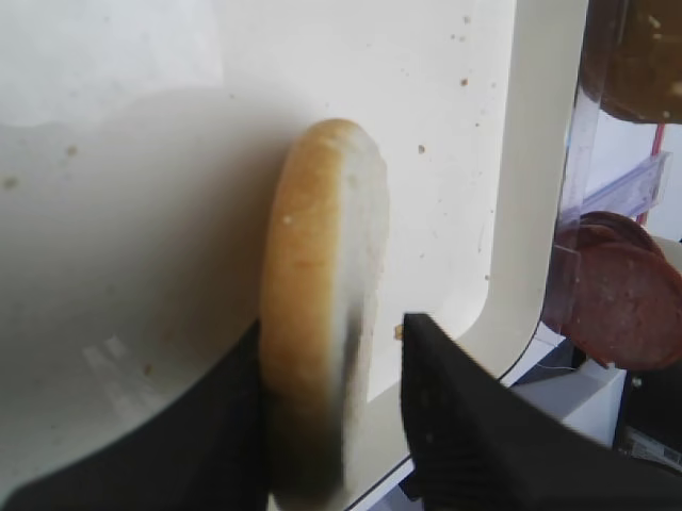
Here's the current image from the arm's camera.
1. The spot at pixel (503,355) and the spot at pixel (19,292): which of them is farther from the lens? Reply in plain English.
My answer is the spot at pixel (503,355).
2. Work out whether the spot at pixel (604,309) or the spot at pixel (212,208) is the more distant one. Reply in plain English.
The farther one is the spot at pixel (604,309).
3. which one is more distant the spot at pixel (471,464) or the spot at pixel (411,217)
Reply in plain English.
The spot at pixel (411,217) sits farther back.
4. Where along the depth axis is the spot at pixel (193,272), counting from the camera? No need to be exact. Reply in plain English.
139 millimeters, roughly.
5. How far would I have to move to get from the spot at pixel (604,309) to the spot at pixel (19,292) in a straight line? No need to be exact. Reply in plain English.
Looks like 227 millimeters.
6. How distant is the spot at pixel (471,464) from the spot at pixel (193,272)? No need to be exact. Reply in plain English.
I'd say 93 millimeters.
